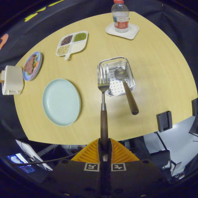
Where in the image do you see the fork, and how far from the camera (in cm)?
[103,90], 17.3 cm

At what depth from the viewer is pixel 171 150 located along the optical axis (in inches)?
32.39

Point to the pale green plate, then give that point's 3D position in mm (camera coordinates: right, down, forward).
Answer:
[61, 101], at (-157, 13, 346)

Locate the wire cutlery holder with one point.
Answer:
(131, 74)

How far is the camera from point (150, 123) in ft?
0.866

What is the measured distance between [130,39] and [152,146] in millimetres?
1413

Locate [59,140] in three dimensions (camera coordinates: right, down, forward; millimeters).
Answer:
(-215, 243, 380)

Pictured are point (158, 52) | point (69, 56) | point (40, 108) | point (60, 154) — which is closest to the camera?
point (158, 52)

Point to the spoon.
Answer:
(125, 88)

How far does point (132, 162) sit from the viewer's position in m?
0.059

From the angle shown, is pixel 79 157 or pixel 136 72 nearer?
pixel 79 157

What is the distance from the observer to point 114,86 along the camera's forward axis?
284 mm

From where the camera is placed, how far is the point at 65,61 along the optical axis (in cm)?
34.4

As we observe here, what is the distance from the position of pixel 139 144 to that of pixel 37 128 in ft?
2.489

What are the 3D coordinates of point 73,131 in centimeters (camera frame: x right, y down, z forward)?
(-11.2, 15.8, 34.9)

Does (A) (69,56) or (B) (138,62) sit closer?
(B) (138,62)

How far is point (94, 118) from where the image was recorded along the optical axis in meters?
0.320

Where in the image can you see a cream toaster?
(12, 80)

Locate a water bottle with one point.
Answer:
(120, 16)

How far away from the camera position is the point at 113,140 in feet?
0.410

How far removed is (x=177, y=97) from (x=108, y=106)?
267mm

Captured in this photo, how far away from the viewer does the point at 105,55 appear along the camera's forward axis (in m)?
0.296

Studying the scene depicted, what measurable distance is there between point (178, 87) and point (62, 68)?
484 millimetres
